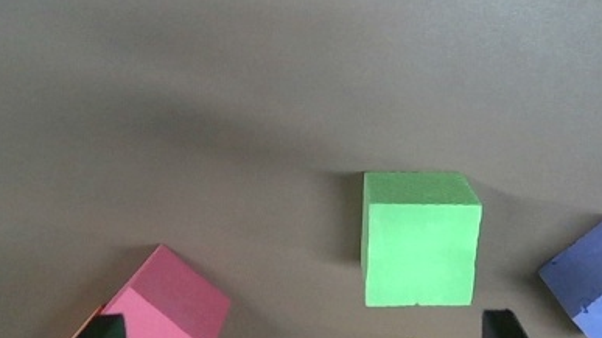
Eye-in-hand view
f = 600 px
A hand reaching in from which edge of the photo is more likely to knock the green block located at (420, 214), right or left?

right

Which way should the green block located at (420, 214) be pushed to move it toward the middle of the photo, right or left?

left

